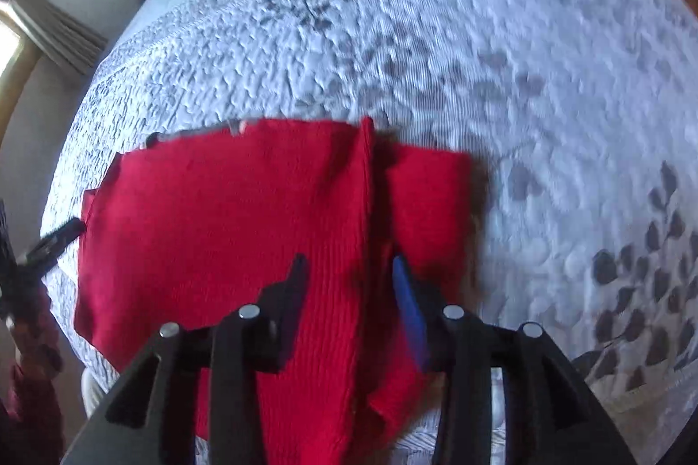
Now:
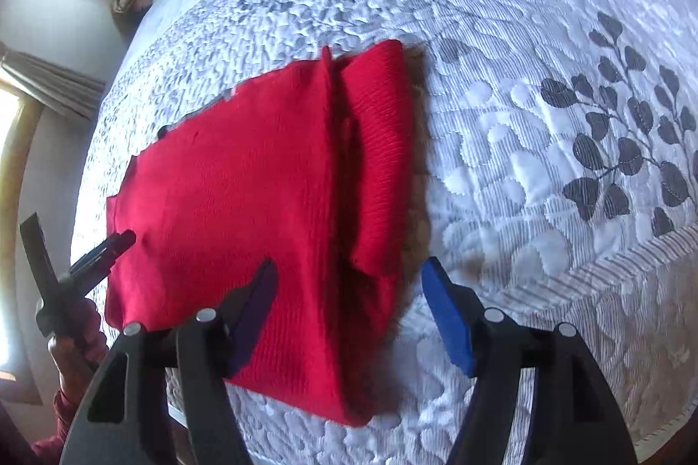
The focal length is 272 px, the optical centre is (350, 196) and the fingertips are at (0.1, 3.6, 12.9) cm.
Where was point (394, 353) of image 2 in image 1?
[387, 459]
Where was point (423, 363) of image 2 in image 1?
out of view
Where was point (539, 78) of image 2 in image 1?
[595, 248]
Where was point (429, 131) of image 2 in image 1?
[475, 282]
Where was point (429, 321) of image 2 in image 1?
[425, 443]
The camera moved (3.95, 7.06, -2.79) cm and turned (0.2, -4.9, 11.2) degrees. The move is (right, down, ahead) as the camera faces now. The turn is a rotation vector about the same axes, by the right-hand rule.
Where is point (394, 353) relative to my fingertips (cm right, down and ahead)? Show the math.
In image 1: (387, 459)
Lens distortion: too large to triangulate
Depth ≈ 13.2 cm
Right of the camera ≈ 2.4 cm
Down from the camera ≈ 8.8 cm
From the fingertips = (right, down, depth) − fingertips = (2.4, 8.8, 13.2) − (0.1, 3.6, 12.9) = (2.3, 5.2, 0.3) cm
Between the fingers? no
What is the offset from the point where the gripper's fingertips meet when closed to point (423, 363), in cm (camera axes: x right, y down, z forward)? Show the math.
In image 1: out of view, so can't triangulate
Depth ≈ 12.4 cm
Right of the camera ≈ 4.0 cm
Down from the camera ≈ 9.1 cm
From the fingertips = (right, down, depth) − fingertips = (4.0, 9.1, 12.4) − (0.1, 3.6, 12.9) = (3.9, 5.5, -0.5) cm
Between the fingers? no
